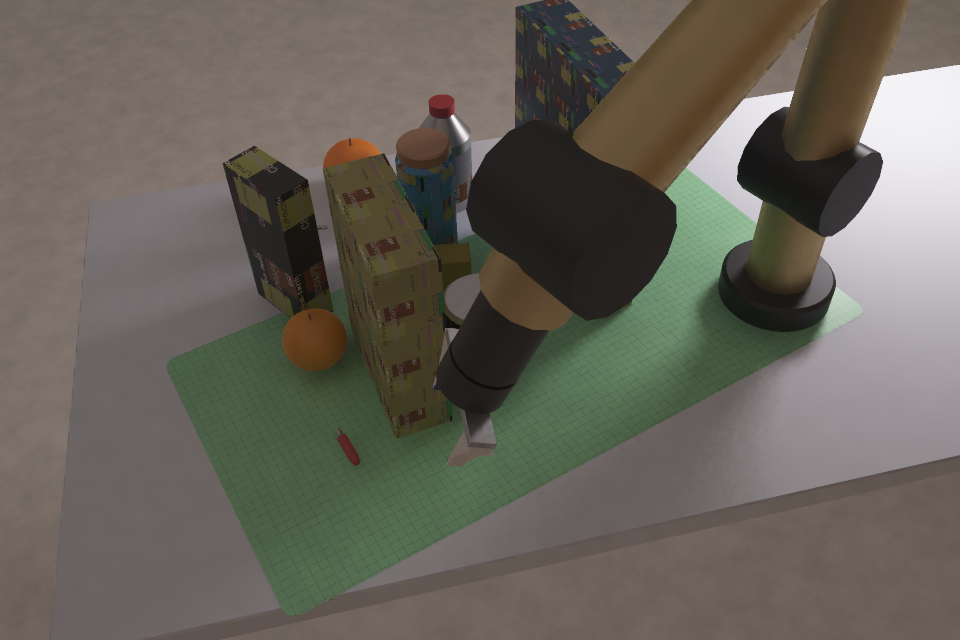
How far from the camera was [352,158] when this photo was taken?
1116 mm

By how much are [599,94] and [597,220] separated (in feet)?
1.06

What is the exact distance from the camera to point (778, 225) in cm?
92.7

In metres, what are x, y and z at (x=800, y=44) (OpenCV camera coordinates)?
(0.960, -0.825, 2.769)

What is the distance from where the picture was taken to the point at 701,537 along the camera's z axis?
1631 millimetres

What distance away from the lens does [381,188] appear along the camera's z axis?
0.83 metres

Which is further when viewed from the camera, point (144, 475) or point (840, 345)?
point (840, 345)

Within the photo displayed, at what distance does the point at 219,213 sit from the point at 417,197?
0.30m

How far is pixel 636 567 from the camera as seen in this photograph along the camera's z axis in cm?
159.4

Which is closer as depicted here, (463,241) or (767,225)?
(767,225)

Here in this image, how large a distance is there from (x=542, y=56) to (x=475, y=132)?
1607mm

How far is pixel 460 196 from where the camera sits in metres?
1.13

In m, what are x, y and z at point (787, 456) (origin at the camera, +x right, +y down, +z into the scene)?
(0.294, 0.130, 0.883)

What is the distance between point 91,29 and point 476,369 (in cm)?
275.4

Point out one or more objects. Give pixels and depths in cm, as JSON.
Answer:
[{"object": "plug", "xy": [347, 447], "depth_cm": 88.9}, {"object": "jar", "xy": [429, 181], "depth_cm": 98.9}]

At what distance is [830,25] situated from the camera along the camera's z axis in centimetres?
78.6

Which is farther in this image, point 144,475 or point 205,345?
point 205,345

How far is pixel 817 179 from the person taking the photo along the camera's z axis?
2.814 feet
